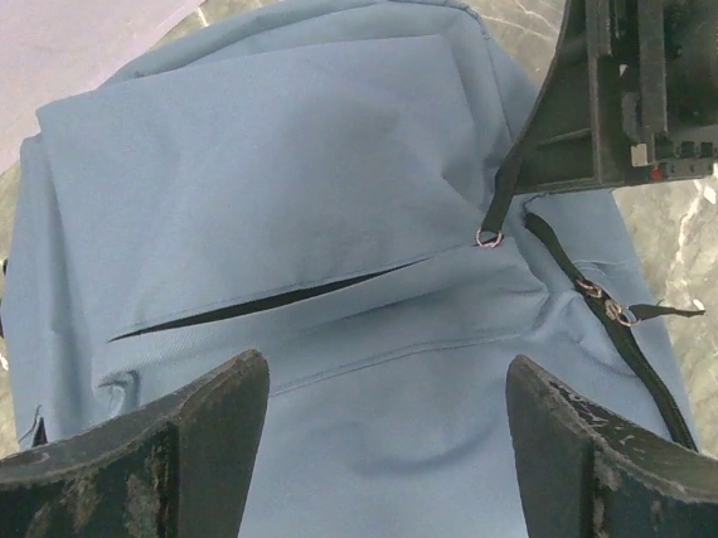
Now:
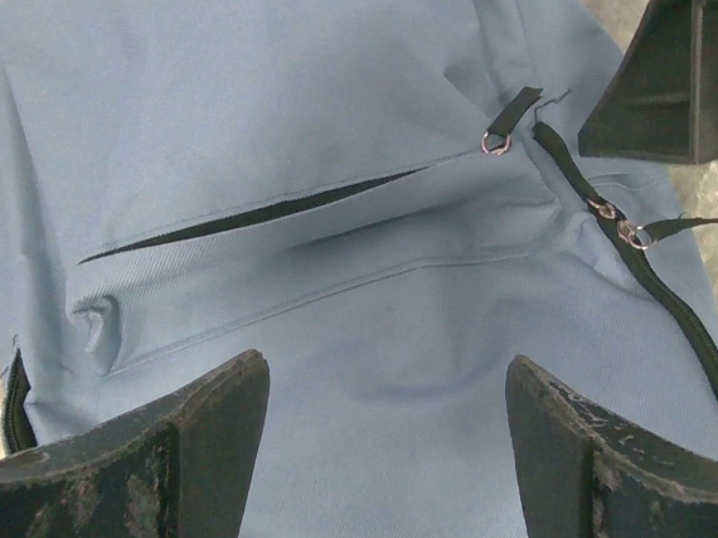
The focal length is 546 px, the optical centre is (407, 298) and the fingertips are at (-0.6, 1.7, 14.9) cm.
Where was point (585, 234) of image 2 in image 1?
[573, 313]
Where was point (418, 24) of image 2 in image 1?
[419, 130]
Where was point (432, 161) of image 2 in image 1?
[431, 253]
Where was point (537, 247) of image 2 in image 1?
[527, 329]
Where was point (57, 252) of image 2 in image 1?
[86, 330]
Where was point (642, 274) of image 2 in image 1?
[625, 348]
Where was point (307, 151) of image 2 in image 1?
[321, 245]
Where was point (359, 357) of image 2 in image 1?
[359, 432]
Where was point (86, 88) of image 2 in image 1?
[122, 182]
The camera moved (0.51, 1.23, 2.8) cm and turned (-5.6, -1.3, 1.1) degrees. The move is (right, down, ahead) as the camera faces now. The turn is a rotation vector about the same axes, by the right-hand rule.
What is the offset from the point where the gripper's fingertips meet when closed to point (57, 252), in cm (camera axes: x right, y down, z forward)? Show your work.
Match in image 1: (86, 330)
Lens distortion: small
Without the rotation = (86, 330) rotated by (5.6, 1.3, -1.1) degrees = (103, 282)
Disparity in x = 103 − 57 = 46 px
Pixels from centre = 103 − 407 = -304 px
Depth = (focal length × move right − pixels from centre × move ahead) ÷ disparity = (546 × 0.51 − (-304) × 2.8) ÷ 46 = (278.46 − (-851.2)) ÷ 46 = 1129.66 ÷ 46 = 24.6 cm
Right of the camera ≈ -16.0 cm
Down from the camera ≈ -2.1 cm
Offset = (right, down, depth) − fingertips = (-16.0, -2.1, 24.6) − (-0.6, 1.7, 14.9) = (-15.4, -3.8, 9.7) cm
Between the fingers? no
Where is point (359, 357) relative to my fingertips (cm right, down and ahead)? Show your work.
Match in image 1: (359, 432)
Lens distortion: small
Without the rotation = (359, 432) rotated by (5.6, 1.3, -1.1) degrees = (374, 377)
Disparity in y = 377 − 357 = 20 px
Pixels from centre = 377 − 298 = 79 px
Depth = (focal length × move down − pixels from centre × move ahead) ÷ disparity = (546 × 1.23 − 79 × 2.8) ÷ 20 = (671.58 − 221.2) ÷ 20 = 450.38 ÷ 20 = 22.5 cm
Right of the camera = (x − centre x) × depth ÷ focal length = (359 − 407) × 22.5 ÷ 546 = -2.0 cm
Down from the camera = (y − centre y) × depth ÷ focal length = (357 − 298) × 22.5 ÷ 546 = 2.4 cm
Offset = (right, down, depth) − fingertips = (-2.0, 2.4, 22.5) − (-0.6, 1.7, 14.9) = (-1.4, 0.7, 7.6) cm
Between the fingers? no
